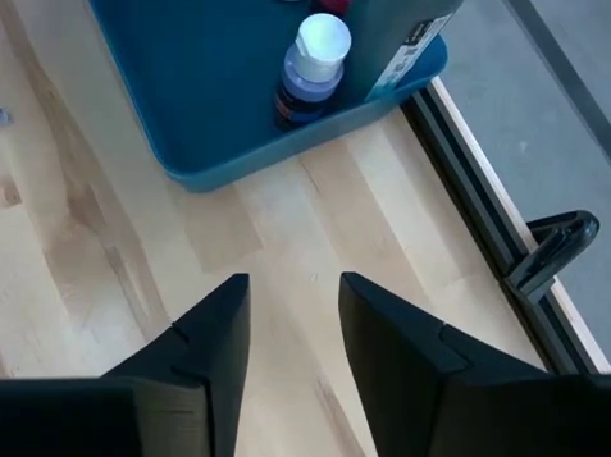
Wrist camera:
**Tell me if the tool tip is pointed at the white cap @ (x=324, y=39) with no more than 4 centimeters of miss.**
no

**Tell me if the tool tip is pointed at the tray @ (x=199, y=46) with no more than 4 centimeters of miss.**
no

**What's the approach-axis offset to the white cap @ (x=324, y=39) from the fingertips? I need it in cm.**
Looks like 12.8 centimeters.

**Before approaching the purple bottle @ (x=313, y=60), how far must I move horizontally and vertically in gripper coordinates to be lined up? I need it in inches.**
Go 0.5 inches to the right and 2.3 inches up.

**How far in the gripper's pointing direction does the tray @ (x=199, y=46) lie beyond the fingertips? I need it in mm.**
The tray @ (x=199, y=46) is 239 millimeters ahead.

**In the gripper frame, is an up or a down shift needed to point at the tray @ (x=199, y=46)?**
In the tool frame, pointing straight at the tray @ (x=199, y=46) requires the gripper to move up.

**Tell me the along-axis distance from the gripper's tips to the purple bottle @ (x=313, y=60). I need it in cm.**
12.5 centimeters more.

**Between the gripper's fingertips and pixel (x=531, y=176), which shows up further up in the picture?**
Pixel (x=531, y=176) is further up in the picture.

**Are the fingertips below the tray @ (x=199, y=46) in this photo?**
Yes.

